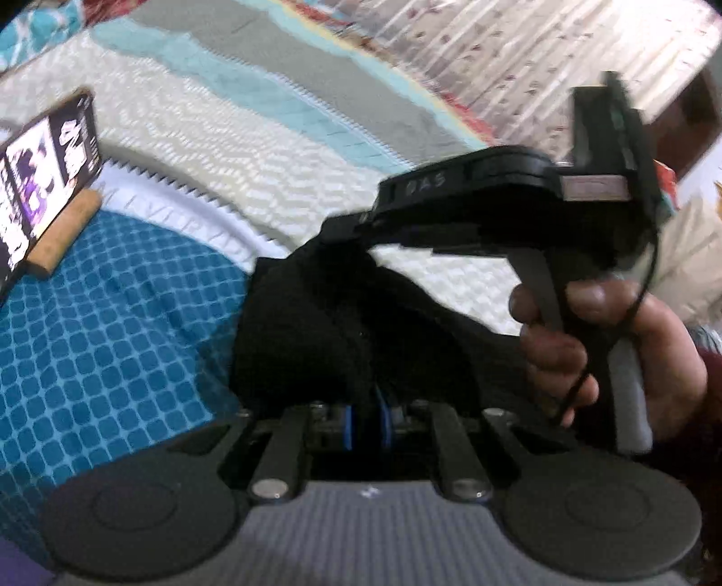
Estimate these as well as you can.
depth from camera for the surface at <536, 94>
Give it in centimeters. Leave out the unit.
107.0

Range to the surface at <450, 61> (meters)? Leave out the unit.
0.995

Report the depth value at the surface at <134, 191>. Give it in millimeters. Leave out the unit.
195

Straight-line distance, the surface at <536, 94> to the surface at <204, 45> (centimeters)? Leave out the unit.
129.2

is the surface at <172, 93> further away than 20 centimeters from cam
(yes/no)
Yes.

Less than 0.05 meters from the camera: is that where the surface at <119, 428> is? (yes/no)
No.

